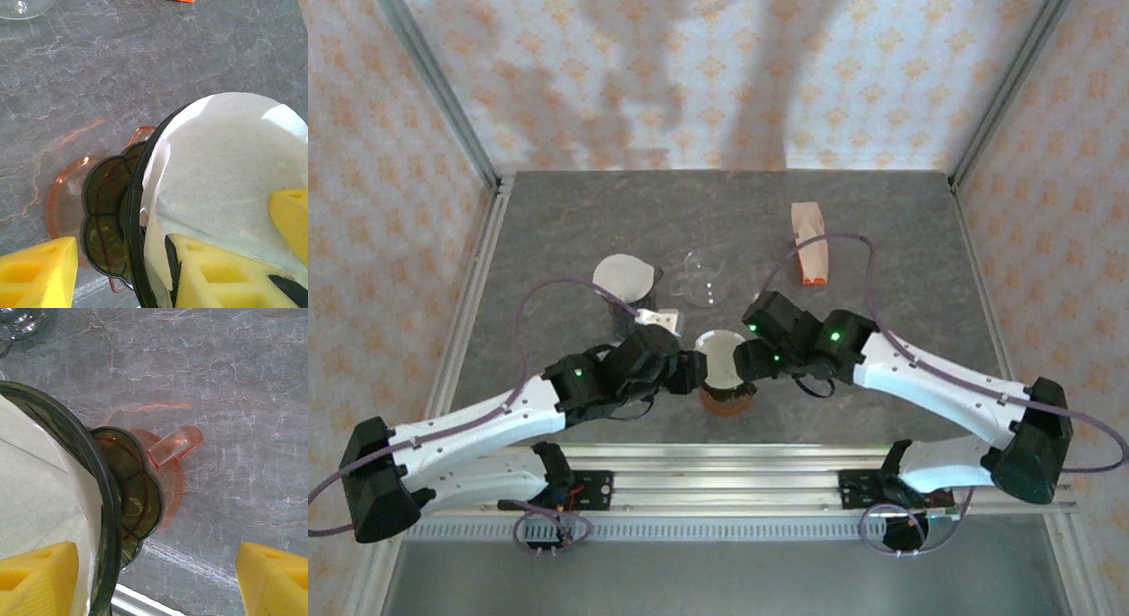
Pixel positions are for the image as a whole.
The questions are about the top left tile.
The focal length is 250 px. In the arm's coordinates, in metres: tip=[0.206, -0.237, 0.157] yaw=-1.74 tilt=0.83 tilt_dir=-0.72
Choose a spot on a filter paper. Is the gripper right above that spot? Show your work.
Filter paper: pixel (223, 174)
Going straight down, the gripper lands at: (120, 248)
Error right in the image: about 0.054 m
Error up in the image: about 0.030 m
Image right, in the arm's axes = (cos(yaw), sin(yaw)) = (cos(-1.74), sin(-1.74)) = (-0.168, -0.986)
Image up, in the arm's axes = (-sin(yaw), cos(yaw)) = (0.986, -0.168)
Move = error right * image right + error up * image up = 0.054 * (-0.168, -0.986) + 0.030 * (0.986, -0.168) = (0.021, -0.058) m
Goal = tip + move = (0.206, -0.237) + (0.021, -0.058) = (0.227, -0.295) m
Distance to move = sqrt(0.021^2 + (-0.058)^2) = 0.062 m
Lined up (within 0.02 m)? 0.062 >= 0.02, so no
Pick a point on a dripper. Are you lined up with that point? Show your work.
Dripper: pixel (108, 212)
Going straight down, the gripper lands at: (120, 248)
Error right in the image: about 0.022 m (measured parallel to the ground, though from here the point appears left of the landing spot)
Error up in the image: about 0.014 m
Image right, in the arm's axes = (cos(yaw), sin(yaw)) = (cos(-1.74), sin(-1.74)) = (-0.168, -0.986)
Image up, in the arm's axes = (-sin(yaw), cos(yaw)) = (0.986, -0.168)
Move = error right * image right + error up * image up = 0.022 * (-0.168, -0.986) + 0.014 * (0.986, -0.168) = (0.010, -0.024) m
Goal = tip + move = (0.206, -0.237) + (0.010, -0.024) = (0.216, -0.261) m
Distance to move = sqrt(0.010^2 + (-0.024)^2) = 0.026 m
Lined up (within 0.02 m)? 0.026 >= 0.02, so no
